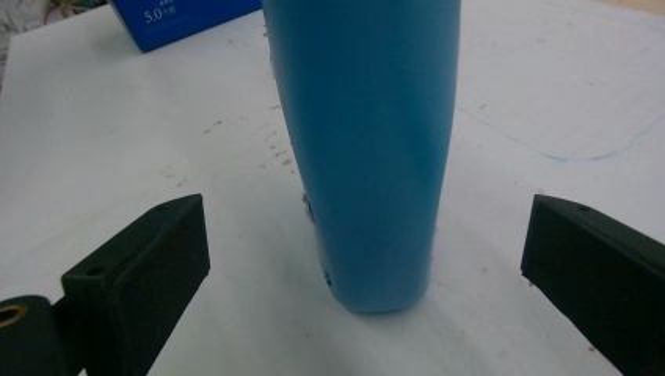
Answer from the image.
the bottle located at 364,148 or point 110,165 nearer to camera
The bottle located at 364,148

